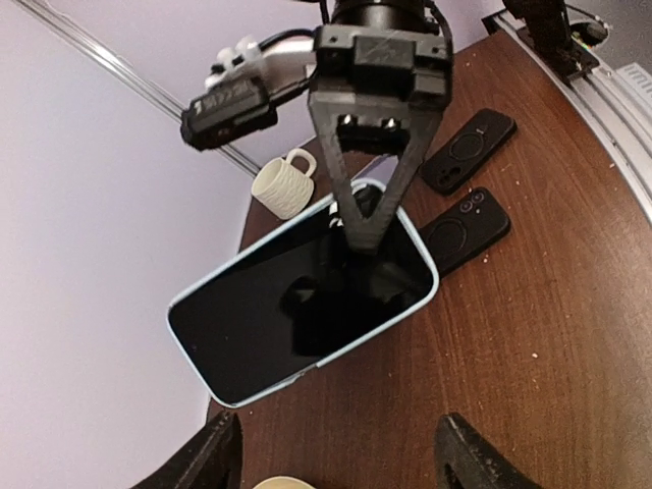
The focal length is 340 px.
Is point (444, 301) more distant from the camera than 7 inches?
yes
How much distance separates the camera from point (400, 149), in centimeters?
Somewhere near 17.2 centimeters.
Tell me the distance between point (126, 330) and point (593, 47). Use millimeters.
My estimate is 904 millimeters.
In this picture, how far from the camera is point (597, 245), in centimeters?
Looks like 27.2 centimeters.
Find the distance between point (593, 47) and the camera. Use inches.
Somewhere near 13.9 inches.
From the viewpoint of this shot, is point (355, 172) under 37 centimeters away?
no
